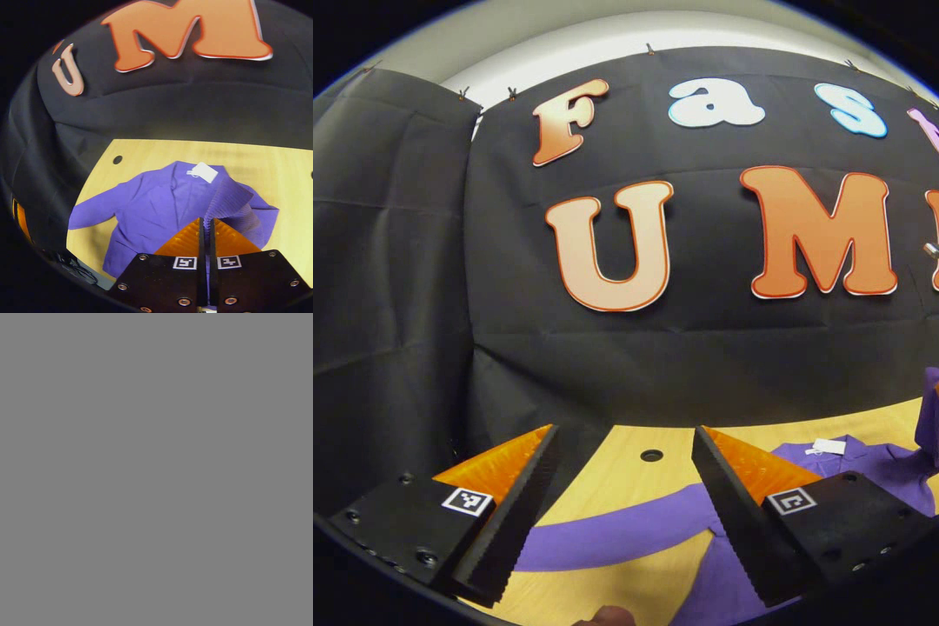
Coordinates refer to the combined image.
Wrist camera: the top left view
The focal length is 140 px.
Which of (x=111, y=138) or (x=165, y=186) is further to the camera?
(x=111, y=138)

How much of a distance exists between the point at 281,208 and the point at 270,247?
142mm

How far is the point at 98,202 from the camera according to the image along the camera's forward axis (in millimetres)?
496

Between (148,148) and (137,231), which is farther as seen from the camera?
(148,148)

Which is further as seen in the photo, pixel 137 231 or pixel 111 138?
pixel 111 138

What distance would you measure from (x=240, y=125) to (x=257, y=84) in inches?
6.96

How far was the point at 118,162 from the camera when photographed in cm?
63.2

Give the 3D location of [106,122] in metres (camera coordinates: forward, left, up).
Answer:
(0.601, 0.244, 0.170)

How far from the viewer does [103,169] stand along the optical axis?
25.00 inches

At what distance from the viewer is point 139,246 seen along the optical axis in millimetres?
328

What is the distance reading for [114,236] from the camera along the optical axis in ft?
1.214

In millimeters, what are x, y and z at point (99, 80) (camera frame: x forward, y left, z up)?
(363, 213, 269)

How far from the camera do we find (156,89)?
345 mm

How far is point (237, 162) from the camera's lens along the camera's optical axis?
1.389 feet

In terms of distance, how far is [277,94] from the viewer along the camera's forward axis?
0.664 ft

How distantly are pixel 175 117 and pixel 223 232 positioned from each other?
405mm

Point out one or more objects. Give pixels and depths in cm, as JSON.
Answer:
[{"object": "wooden table", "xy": [296, 209], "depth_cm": 22.4}, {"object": "purple jacket", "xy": [153, 209], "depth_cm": 40.1}, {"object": "white tag", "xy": [204, 172], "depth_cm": 43.6}]

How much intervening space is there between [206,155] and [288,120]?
12.69 inches
